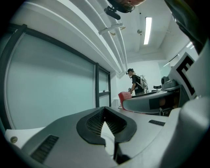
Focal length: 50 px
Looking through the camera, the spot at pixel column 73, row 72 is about 79 cm away.
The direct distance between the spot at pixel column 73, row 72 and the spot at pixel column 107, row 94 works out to 144 cm.
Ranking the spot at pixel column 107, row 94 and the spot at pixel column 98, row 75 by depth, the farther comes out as the spot at pixel column 107, row 94.
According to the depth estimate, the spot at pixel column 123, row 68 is 228 cm from the camera.
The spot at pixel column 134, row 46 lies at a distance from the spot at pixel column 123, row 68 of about 152 cm.
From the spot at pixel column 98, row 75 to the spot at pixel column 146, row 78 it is 250 cm.
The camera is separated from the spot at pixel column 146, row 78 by 217 cm.
